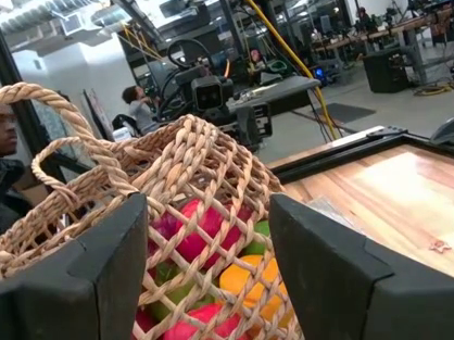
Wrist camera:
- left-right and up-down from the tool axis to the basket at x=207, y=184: 11 mm to the right and 70 mm down.
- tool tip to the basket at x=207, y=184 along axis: 156 mm.
